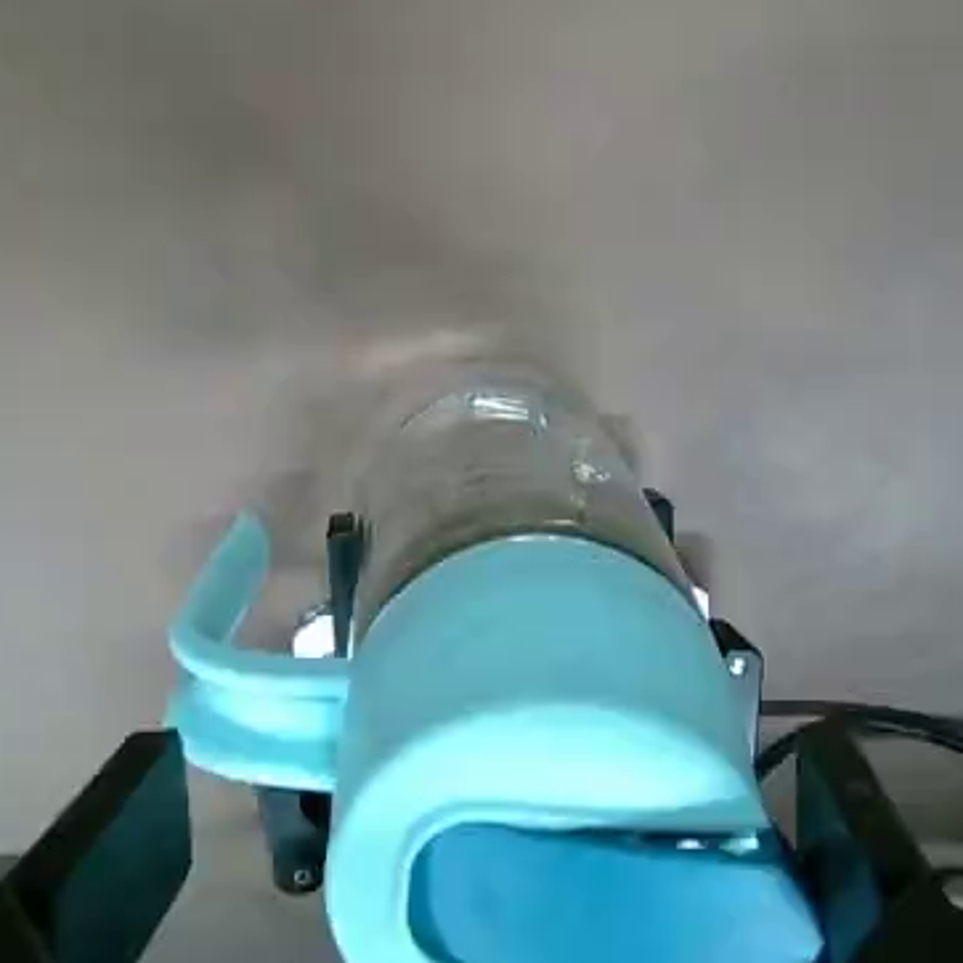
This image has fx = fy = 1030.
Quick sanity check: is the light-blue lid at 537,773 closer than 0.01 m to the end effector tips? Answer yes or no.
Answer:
no
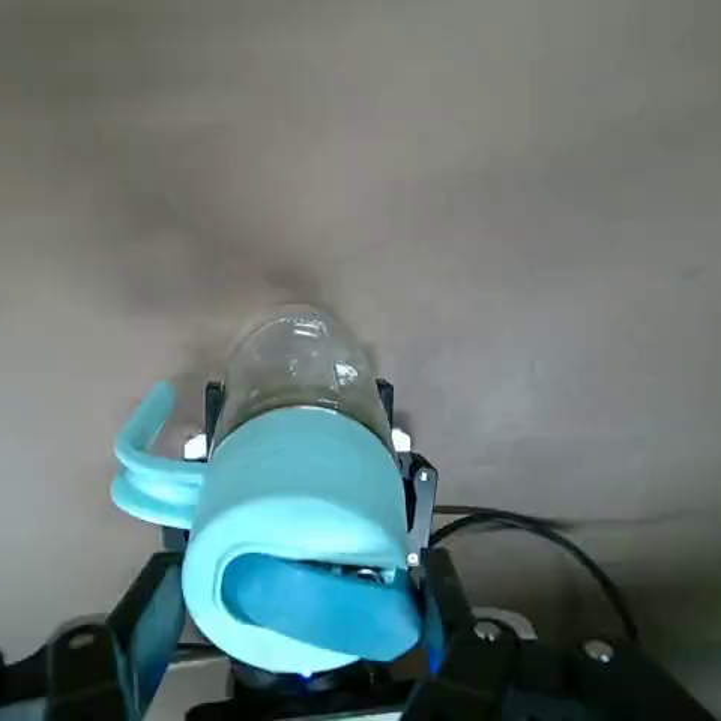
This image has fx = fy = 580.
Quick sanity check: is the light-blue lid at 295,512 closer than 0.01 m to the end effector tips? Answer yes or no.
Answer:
no
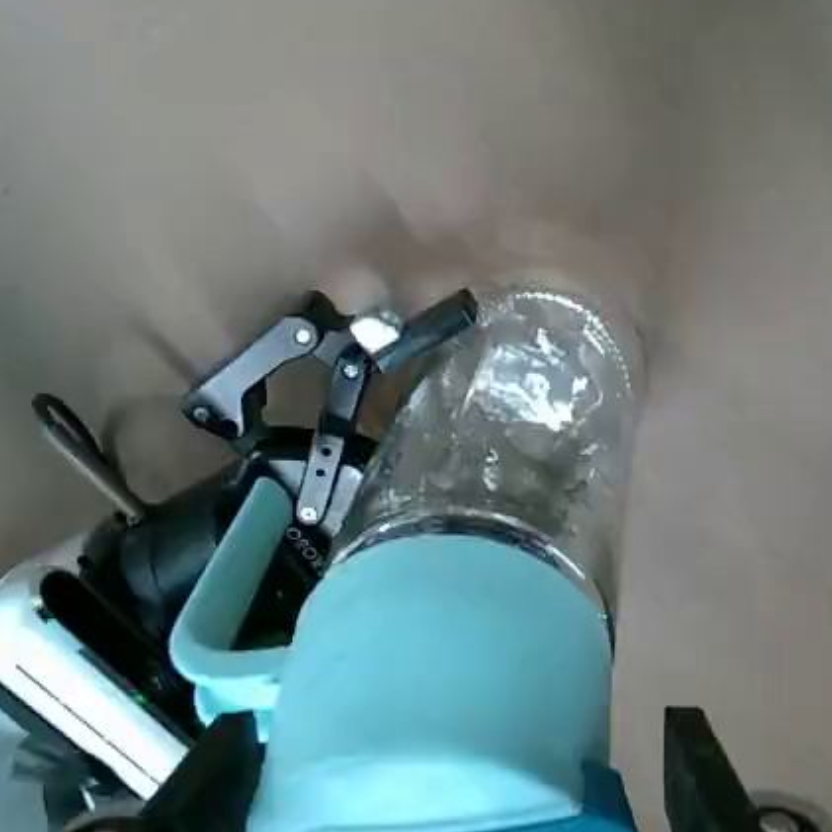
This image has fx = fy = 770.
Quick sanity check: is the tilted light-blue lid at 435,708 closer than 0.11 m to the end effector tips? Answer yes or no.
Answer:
yes
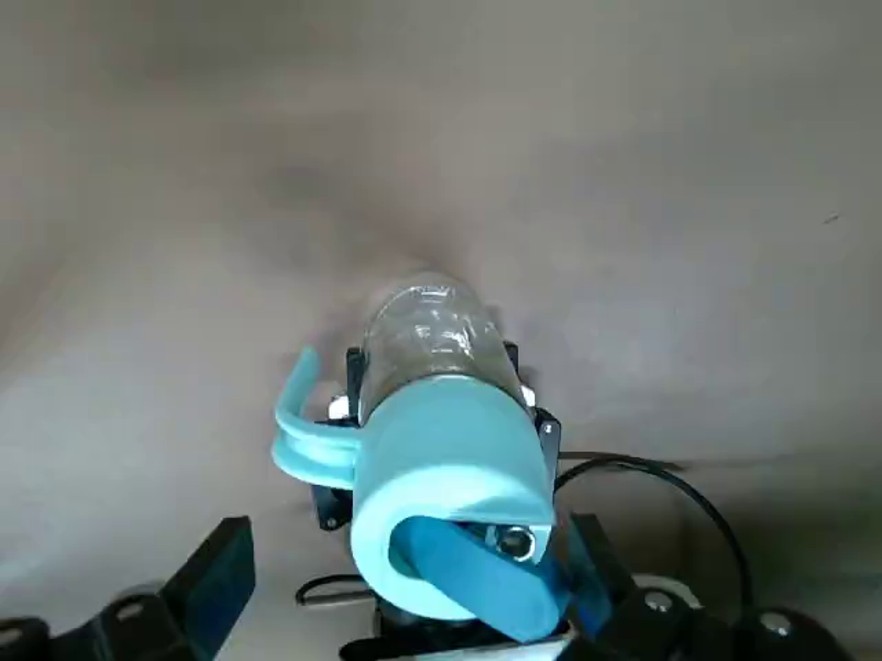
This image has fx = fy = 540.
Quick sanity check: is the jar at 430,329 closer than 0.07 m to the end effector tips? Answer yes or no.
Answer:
no
